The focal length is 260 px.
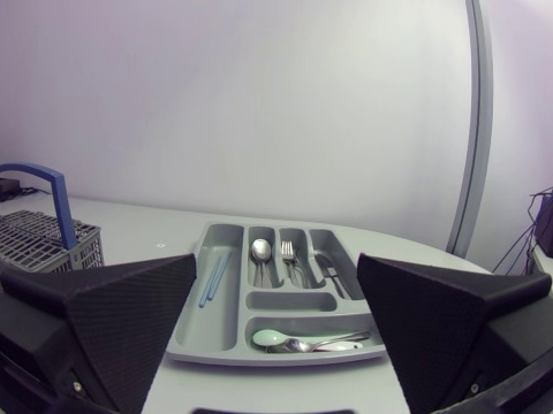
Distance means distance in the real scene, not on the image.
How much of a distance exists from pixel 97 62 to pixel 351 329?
1049mm

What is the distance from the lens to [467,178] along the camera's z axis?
581mm

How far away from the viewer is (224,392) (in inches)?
8.84

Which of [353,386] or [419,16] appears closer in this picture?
[353,386]

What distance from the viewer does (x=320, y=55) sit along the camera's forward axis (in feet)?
2.246

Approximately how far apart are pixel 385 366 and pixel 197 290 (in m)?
0.302

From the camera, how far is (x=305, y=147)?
765 millimetres

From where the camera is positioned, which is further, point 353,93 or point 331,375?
point 353,93

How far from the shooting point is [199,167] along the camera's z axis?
77.5 centimetres

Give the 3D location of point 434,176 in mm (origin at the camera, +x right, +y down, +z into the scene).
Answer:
(555, -101, 796)

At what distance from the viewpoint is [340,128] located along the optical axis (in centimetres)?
74.9

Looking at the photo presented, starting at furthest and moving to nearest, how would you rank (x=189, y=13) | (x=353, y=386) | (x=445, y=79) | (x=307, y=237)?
(x=445, y=79) → (x=189, y=13) → (x=307, y=237) → (x=353, y=386)

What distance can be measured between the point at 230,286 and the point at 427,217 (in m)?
0.753

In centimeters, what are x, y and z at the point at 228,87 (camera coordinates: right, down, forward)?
(-14.2, -35.1, 70.9)

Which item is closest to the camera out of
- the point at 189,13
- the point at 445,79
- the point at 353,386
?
the point at 353,386

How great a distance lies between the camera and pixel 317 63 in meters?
0.692

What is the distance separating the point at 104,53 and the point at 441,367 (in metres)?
1.048

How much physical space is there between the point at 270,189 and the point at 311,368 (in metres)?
0.587

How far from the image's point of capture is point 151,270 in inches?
2.70

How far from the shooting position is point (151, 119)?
72.7 centimetres

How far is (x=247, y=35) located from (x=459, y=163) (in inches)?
33.51

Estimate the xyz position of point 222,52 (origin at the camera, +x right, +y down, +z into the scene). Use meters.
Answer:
(-0.163, -0.462, 0.675)

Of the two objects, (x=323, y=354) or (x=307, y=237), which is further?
(x=307, y=237)
